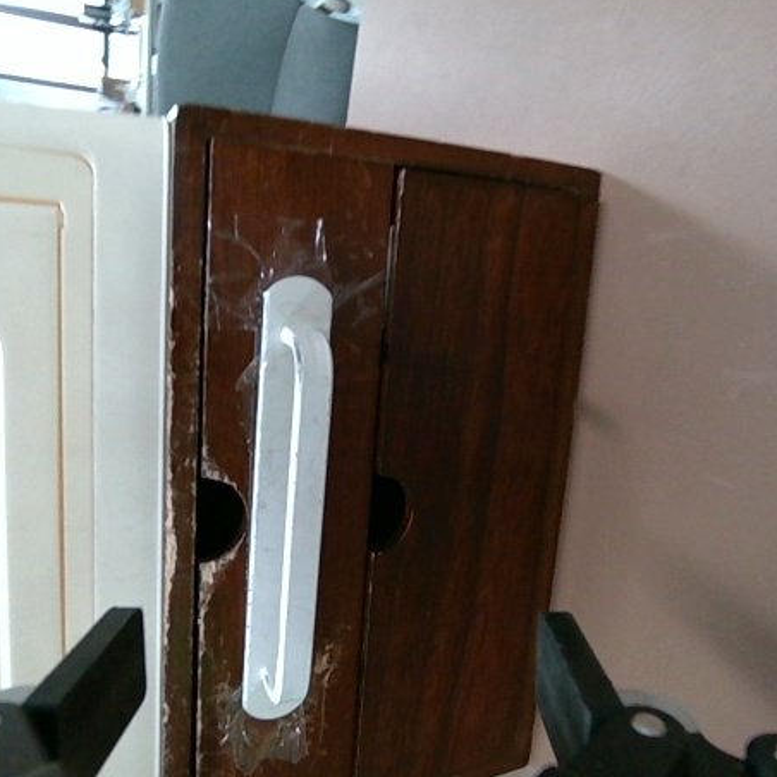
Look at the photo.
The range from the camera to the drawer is 12.5 in.
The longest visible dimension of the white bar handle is 8.2 in.
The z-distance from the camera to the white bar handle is 10.7 in.
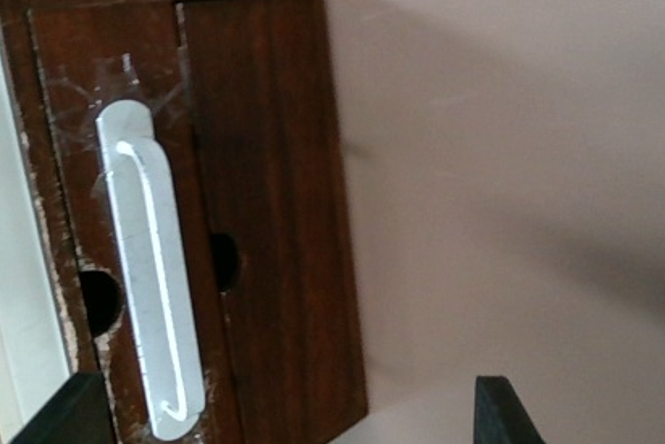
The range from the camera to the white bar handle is 13.9 in.
